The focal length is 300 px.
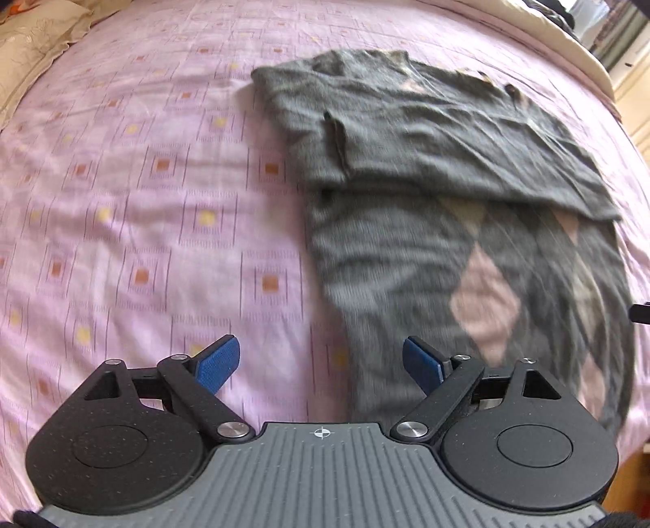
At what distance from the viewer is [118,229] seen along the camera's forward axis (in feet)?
0.568

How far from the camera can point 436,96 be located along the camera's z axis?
254mm

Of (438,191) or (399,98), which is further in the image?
(399,98)

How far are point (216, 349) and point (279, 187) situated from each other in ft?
0.407

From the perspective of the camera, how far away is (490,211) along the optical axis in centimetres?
22.0

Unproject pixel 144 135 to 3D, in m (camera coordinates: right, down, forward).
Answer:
(-0.147, -0.114, 0.202)

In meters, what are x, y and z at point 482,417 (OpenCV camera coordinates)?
(0.039, 0.035, 0.060)

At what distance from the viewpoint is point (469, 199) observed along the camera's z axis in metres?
0.221

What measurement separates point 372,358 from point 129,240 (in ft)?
0.559

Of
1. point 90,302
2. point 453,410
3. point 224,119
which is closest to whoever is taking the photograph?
point 453,410

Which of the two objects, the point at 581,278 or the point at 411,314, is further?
the point at 581,278

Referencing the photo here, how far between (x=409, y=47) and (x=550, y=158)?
9.18 inches

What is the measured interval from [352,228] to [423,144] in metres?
0.102

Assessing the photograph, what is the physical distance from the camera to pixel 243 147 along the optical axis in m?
0.209

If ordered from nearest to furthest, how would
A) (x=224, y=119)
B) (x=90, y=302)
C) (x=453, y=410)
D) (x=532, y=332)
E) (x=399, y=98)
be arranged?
(x=453, y=410), (x=90, y=302), (x=532, y=332), (x=224, y=119), (x=399, y=98)

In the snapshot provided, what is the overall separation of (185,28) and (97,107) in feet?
0.585

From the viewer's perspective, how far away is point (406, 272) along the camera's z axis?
0.186m

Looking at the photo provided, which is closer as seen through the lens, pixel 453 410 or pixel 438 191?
pixel 453 410

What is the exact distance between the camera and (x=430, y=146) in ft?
0.726

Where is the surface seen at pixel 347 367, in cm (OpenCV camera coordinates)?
(1.4, 5.4, 16.7)

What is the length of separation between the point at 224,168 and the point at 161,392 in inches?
6.40

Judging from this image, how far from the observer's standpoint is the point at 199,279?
0.563 feet

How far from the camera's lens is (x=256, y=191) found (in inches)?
7.78
